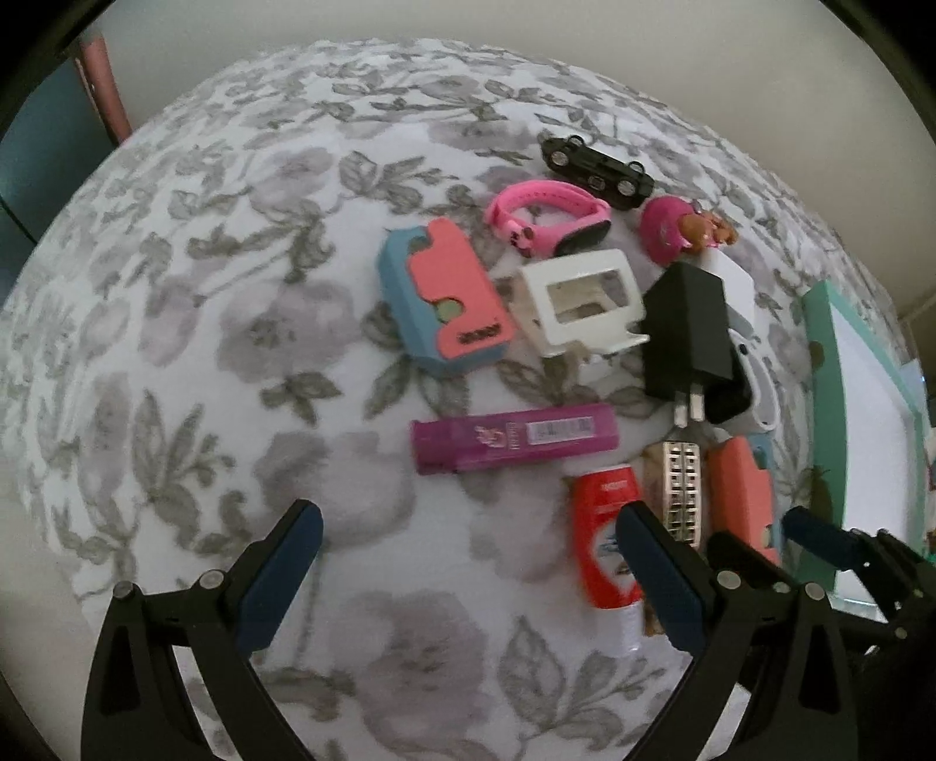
Q: If a robot asked for the item further left, in the camera's view, chose wrongly, which did it take, the purple lighter or the black charger? Format: JSON
A: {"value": "the black charger"}
Q: If this image were a map with north pointing up, which of the black toy car or the black charger would lie further north? Format: JSON
A: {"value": "the black toy car"}
Q: Suppose a caption reads 'the purple lighter appears on the right side of the black charger'. Is the caption in error? Format: JSON
A: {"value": "yes"}
Q: If the gold patterned bar were slid straight up to the top edge of the photo, would it still be in the right half? Format: JSON
A: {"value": "yes"}
